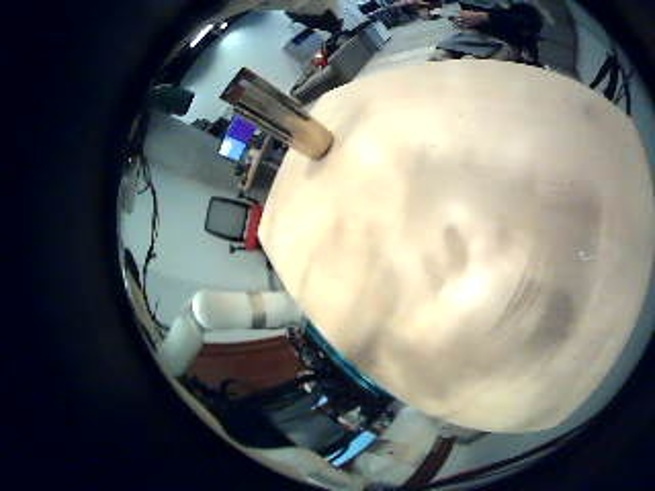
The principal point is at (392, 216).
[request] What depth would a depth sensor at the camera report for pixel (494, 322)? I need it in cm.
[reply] That's 15 cm.
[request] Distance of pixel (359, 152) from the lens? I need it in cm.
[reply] It's 34 cm away.
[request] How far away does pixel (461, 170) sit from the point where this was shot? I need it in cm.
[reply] Looks like 22 cm.
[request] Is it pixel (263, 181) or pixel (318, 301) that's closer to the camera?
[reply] Pixel (318, 301) is closer to the camera.
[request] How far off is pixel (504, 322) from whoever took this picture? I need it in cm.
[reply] Maybe 14 cm.
